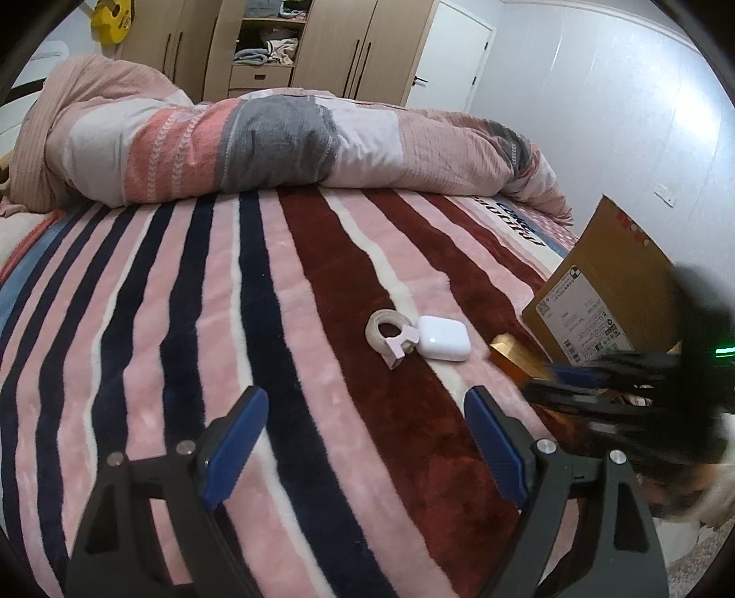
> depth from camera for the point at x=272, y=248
30 cm
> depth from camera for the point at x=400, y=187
52 cm
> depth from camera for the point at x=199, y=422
15 cm
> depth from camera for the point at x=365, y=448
17 cm
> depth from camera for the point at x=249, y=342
20 cm
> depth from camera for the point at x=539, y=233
61 cm
